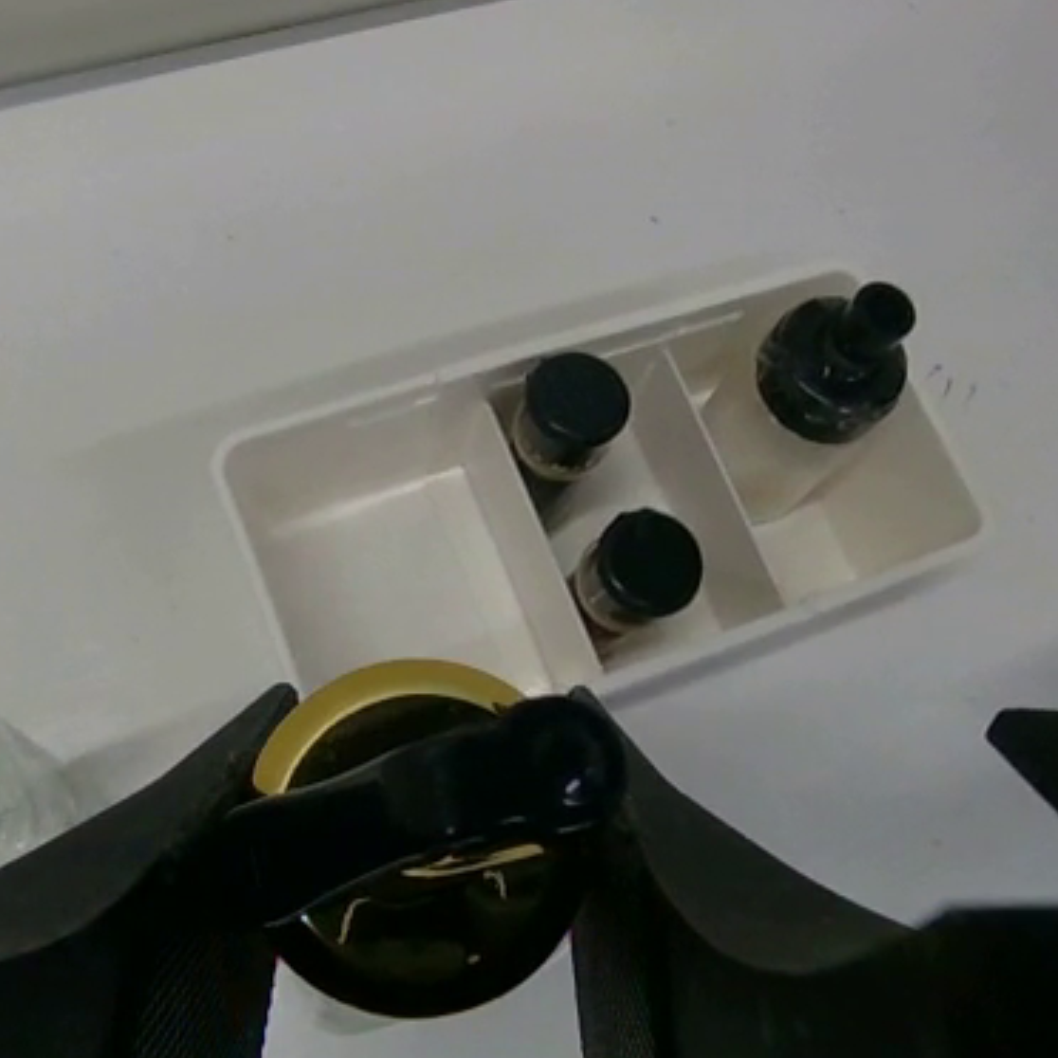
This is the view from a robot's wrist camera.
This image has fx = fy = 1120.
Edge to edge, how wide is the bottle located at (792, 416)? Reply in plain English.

I'd put it at 0.056m.

